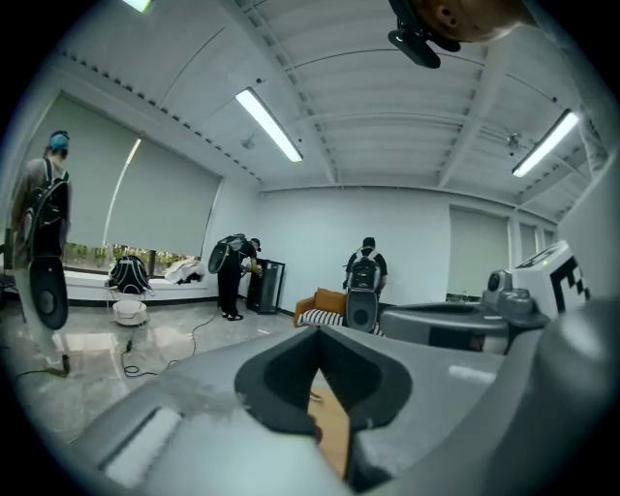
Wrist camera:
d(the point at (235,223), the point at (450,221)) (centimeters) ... 420
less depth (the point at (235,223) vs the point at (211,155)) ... point at (211,155)
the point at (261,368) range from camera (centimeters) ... 6
